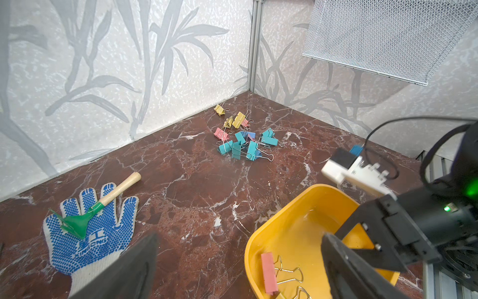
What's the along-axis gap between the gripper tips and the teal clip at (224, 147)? 38.5 centimetres
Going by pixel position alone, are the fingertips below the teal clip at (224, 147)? Yes
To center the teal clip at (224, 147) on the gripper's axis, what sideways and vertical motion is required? Left 3.8 centimetres / down 13.7 centimetres
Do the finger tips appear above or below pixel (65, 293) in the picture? Above
